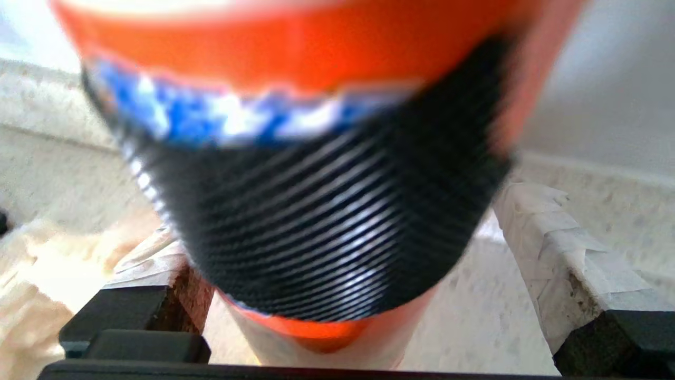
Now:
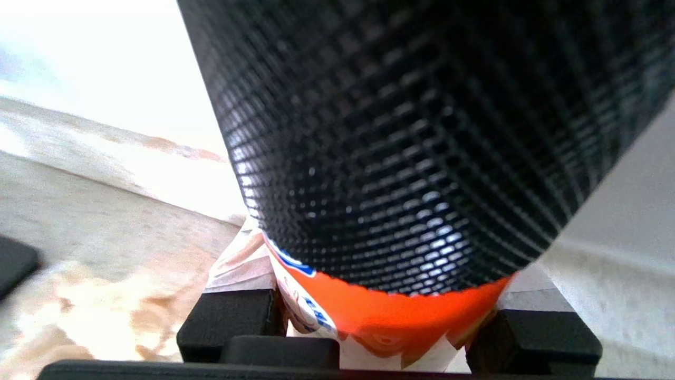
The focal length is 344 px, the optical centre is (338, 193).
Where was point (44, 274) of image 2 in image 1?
[13, 235]
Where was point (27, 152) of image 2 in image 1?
out of view
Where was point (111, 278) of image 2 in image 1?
[86, 234]
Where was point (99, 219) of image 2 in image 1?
[71, 177]
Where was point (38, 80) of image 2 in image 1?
out of view
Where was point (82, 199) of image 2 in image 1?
[51, 158]
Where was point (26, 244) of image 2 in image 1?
out of view
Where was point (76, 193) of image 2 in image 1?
[44, 153]
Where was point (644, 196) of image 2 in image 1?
[655, 103]
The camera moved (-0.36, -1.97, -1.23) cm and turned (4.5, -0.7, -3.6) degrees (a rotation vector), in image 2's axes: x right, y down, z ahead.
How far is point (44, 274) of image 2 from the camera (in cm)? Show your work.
Match in image 1: (13, 235)
Lens distortion: small
Without the rotation = (13, 235) rotated by (-4.5, 0.7, 3.6) degrees = (15, 242)
Disparity in y = 242 - 274 = -32 px
Pixels from centre = 242 - 193 = 49 px
Depth = (focal length · move down - pixels from centre · move ahead) / disparity = (344 · (-1.97) - 49 · (-1.23)) / (-32) = (-677.68 - (-60.27)) / (-32) = -617.41 / (-32) = 19.3 cm
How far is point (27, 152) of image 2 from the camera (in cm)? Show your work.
Match in image 1: out of view, so can't triangulate
Estimated depth ≈ 24.9 cm
